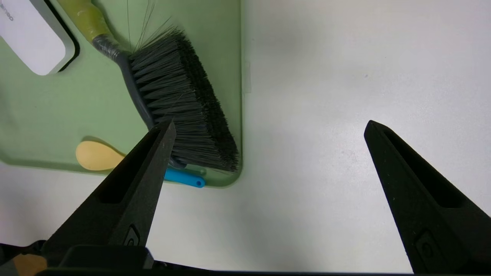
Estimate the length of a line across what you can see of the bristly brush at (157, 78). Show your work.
Actual size: about 7.9 cm
Endpoints: (131, 97), (195, 52)
Size in pixels = sqrt((195 - 131)^2 + (97 - 52)^2) = 78 px
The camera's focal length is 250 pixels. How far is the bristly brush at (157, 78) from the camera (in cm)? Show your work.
Distance from the camera = focal length * actual size / size in pixels = 250 * 7.9 / 78 = 25.3 cm
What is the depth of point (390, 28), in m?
0.233
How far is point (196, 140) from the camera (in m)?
0.237
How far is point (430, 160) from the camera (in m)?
0.252
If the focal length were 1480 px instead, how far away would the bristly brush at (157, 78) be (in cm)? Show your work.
Distance from the camera = focal length * actual size / size in pixels = 1480 * 7.9 / 78 = 149.9 cm
